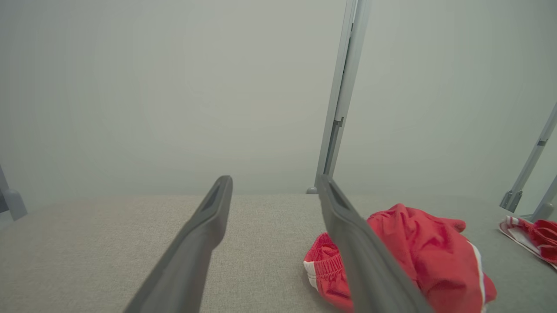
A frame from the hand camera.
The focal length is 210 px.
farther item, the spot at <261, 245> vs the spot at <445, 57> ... the spot at <445, 57>
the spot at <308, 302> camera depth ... 22 centimetres
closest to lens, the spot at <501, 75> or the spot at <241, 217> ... the spot at <241, 217>
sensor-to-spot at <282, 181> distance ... 75 centimetres
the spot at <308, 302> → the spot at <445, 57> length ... 85 centimetres
